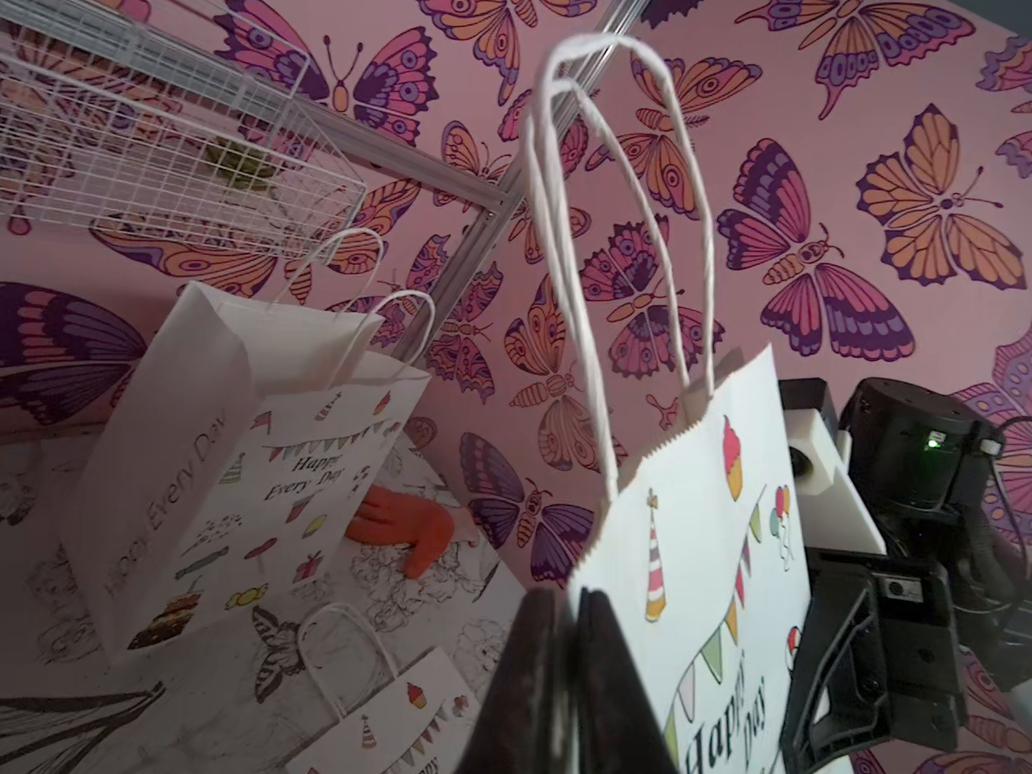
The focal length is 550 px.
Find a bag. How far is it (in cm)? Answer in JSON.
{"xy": [256, 422], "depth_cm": 40.7}
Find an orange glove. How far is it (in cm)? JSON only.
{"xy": [397, 517], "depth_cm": 75.8}
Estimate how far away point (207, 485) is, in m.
0.412
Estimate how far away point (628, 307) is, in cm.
81.6
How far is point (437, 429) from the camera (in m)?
0.954
